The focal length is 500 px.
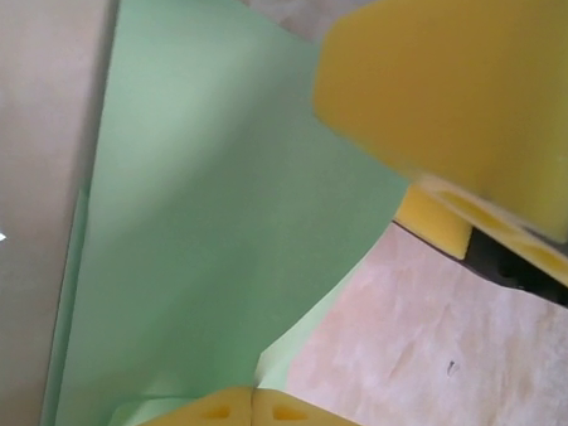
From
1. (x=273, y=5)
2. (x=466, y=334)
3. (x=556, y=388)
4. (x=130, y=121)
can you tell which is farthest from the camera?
(x=556, y=388)

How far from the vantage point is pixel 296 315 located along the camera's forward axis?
0.150 meters

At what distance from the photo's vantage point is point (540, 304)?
0.345 m

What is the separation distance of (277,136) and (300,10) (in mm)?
39

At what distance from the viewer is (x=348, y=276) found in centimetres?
16.7

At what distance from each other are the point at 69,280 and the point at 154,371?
3.1 centimetres

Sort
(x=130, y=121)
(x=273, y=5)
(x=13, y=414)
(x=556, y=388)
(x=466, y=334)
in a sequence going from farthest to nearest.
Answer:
(x=556, y=388) → (x=466, y=334) → (x=273, y=5) → (x=130, y=121) → (x=13, y=414)

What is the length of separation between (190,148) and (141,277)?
33mm

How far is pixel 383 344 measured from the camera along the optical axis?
0.604 feet

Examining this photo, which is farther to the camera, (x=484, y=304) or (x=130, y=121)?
(x=484, y=304)

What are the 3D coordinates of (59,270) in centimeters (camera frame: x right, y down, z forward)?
(-4.3, 1.1, 9.2)

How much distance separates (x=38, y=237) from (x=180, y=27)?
59 mm

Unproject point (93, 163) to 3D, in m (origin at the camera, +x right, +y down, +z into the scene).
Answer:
(-0.039, -0.010, 0.098)

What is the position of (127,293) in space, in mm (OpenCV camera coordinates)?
(-34, 17, 106)

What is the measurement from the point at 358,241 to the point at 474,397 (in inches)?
5.37

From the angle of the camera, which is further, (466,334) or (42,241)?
(466,334)

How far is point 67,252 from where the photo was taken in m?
0.094

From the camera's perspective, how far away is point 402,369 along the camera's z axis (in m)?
0.195

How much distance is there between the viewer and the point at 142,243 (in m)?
0.109

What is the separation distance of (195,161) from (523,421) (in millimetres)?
293

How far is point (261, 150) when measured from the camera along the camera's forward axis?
13.9 centimetres

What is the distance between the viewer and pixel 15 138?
0.284 ft

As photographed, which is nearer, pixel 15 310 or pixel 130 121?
pixel 15 310
